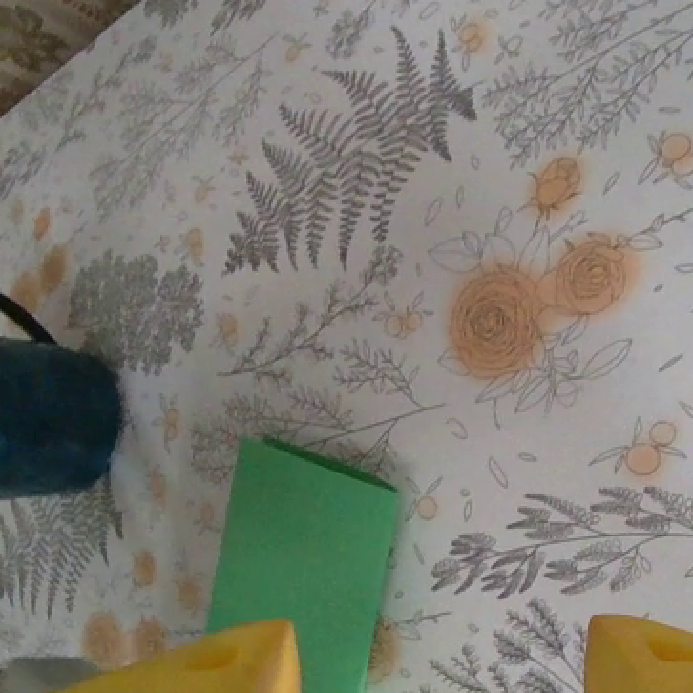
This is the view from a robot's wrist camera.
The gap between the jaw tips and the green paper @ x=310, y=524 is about two hundred twenty-six millimetres.
